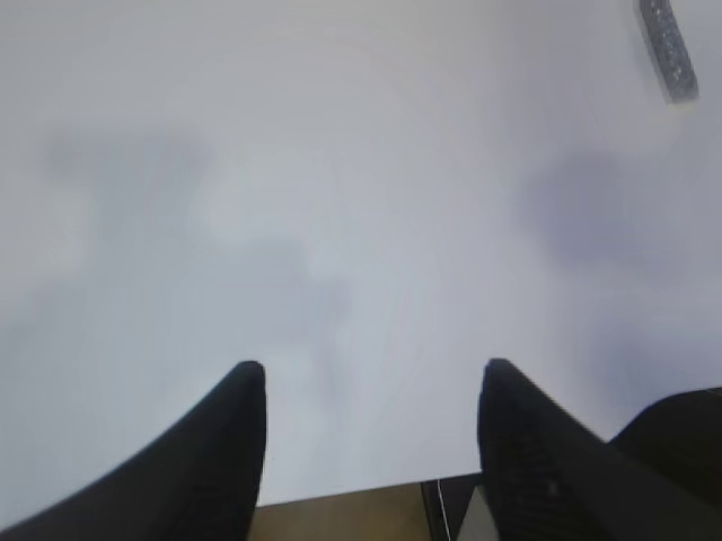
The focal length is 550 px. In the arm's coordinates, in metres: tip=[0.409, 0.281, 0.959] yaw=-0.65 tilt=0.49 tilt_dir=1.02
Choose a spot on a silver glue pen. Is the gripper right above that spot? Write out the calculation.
Silver glue pen: at (668, 46)
Going straight down, the gripper lands at: (386, 349)
Offset right in the image ~ 0.160 m
Offset up in the image ~ 0.173 m
Image right, in the arm's axes = (cos(yaw), sin(yaw)) = (cos(-0.65), sin(-0.65)) = (0.796, -0.605)
Image up, in the arm's axes = (-sin(yaw), cos(yaw)) = (0.605, 0.796)
Move = offset right * image right + offset up * image up = 0.160 * (0.796, -0.605) + 0.173 * (0.605, 0.796) = (0.232, 0.041) m
New position = tip + move = (0.409, 0.281) + (0.232, 0.041) = (0.641, 0.322) m
Length of the move = sqrt(0.232**2 + 0.041**2) = 0.236 m
Lined up (within 0.02 m)? 0.236 >= 0.02, so no
